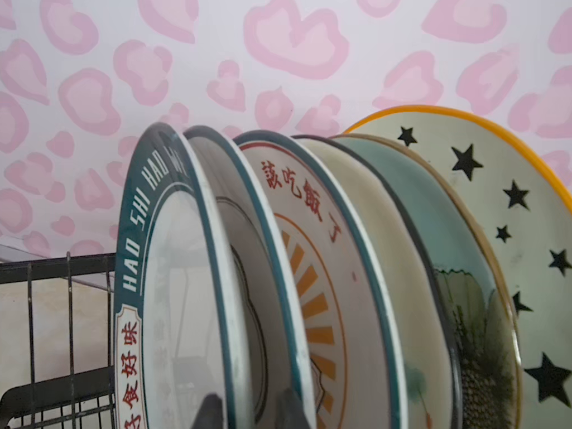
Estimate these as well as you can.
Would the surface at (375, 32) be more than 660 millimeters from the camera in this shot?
nope
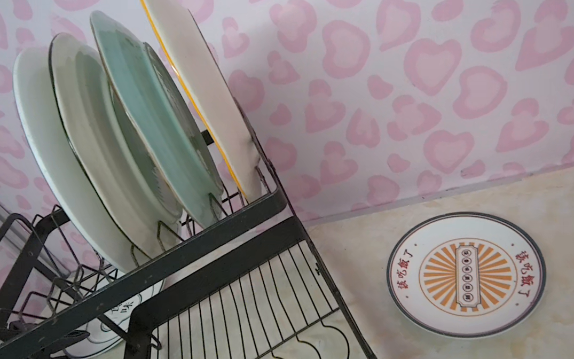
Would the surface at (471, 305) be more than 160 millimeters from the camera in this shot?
yep
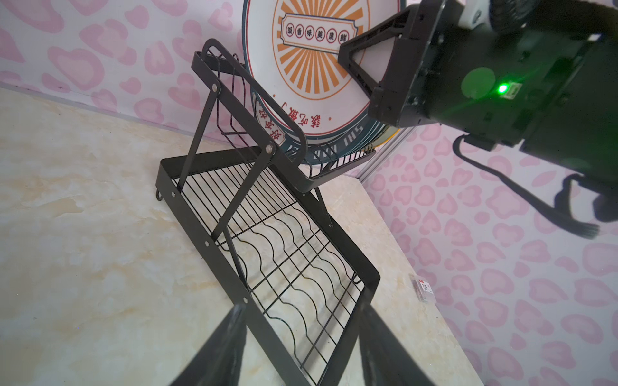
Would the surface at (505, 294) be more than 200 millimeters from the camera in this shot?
yep
